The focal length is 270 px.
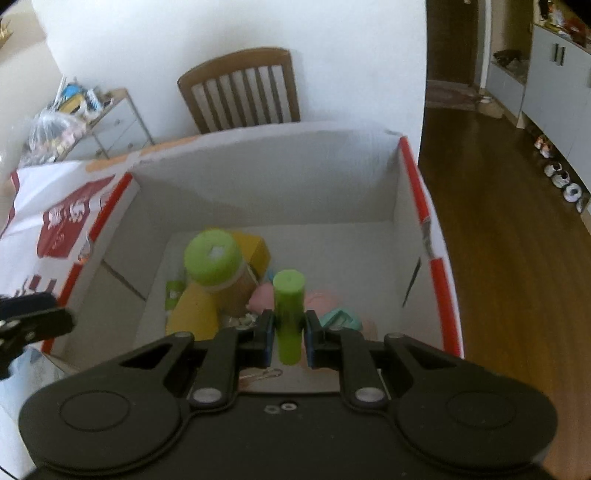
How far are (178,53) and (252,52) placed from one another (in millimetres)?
322

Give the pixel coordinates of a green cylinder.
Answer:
(288, 314)

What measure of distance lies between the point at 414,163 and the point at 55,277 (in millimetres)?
531

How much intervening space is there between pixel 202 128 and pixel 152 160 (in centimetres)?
94.3

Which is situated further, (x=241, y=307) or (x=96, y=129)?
(x=96, y=129)

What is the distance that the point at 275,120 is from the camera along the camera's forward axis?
3.523 feet

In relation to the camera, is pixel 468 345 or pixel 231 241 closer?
pixel 231 241

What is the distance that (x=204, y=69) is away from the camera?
33.44 inches

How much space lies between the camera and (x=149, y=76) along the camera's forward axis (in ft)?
2.96

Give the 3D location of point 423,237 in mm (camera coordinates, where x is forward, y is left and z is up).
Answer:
(149, -79, 9)

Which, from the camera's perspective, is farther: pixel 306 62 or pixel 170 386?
pixel 306 62

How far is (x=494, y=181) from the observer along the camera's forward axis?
4.177ft

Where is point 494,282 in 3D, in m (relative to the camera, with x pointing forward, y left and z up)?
(0.958, -0.898, -0.131)

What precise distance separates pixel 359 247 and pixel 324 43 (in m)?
0.93

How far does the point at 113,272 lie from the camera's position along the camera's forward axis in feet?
0.75

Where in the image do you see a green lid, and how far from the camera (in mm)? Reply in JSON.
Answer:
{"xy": [212, 260], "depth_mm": 190}

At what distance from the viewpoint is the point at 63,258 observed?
366 mm

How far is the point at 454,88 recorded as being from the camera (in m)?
1.91

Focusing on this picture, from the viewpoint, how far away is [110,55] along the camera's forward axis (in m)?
0.78
